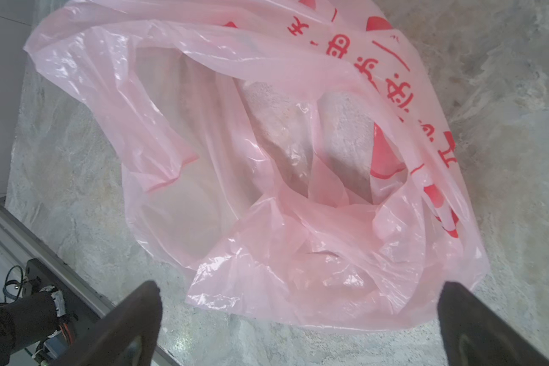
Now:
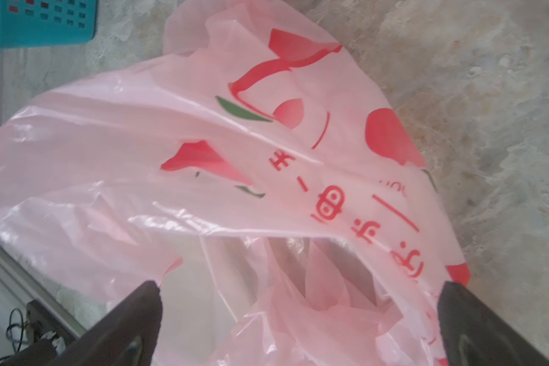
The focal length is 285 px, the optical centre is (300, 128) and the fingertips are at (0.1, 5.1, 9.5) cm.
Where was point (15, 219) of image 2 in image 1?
[77, 50]
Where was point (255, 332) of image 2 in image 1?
[263, 215]
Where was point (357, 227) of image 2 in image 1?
[359, 63]
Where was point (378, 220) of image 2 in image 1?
[376, 58]
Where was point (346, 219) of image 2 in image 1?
[350, 57]
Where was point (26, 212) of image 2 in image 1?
[87, 44]
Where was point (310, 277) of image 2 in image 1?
[312, 186]
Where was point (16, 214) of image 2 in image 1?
[79, 44]
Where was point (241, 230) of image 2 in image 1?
[268, 59]
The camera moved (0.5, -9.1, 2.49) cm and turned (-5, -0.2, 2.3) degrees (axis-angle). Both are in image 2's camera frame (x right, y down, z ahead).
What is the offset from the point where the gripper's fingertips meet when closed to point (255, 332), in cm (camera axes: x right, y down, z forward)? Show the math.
Same point in image 1: (263, 215)
Lens distortion: small
Without the rotation = (263, 215) rotated by (5, 0.2, -2.3) degrees = (268, 190)
Parallax in y = 190 - 332 = -142 px
Pixels from centre = 190 - 128 = 62 px
Depth = (focal length * move down - pixels from centre * move ahead) / parallax = (285 * (-9.1) - 62 * 2.49) / (-142) = (-2593.5 - 154.38) / (-142) = -2747.88 / (-142) = 19.4 cm
Right of the camera: about -3.0 cm
Down from the camera: about 12.9 cm
Offset = (right, down, depth) - fingertips = (-3.0, 12.9, 19.4) - (0.1, 5.1, 9.5) = (-3.1, 7.8, 9.9) cm
Between the fingers? no
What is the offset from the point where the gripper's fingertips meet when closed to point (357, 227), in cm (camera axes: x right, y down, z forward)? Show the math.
Same point in image 1: (359, 63)
Lens distortion: small
Without the rotation = (359, 63) rotated by (5, 0.2, -2.3) degrees = (358, 34)
Parallax in y = 34 - 227 = -193 px
Pixels from centre = 34 - 128 = -94 px
Depth = (focal length * move down - pixels from centre * move ahead) / parallax = (285 * (-9.1) - (-94) * 2.49) / (-193) = (-2593.5 - (-234.06)) / (-193) = -2359.44 / (-193) = 12.2 cm
Right of the camera: about 2.5 cm
Down from the camera: about 3.9 cm
Offset = (right, down, depth) - fingertips = (2.5, 3.9, 12.2) - (0.1, 5.1, 9.5) = (2.4, -1.2, 2.7) cm
Between the fingers? no
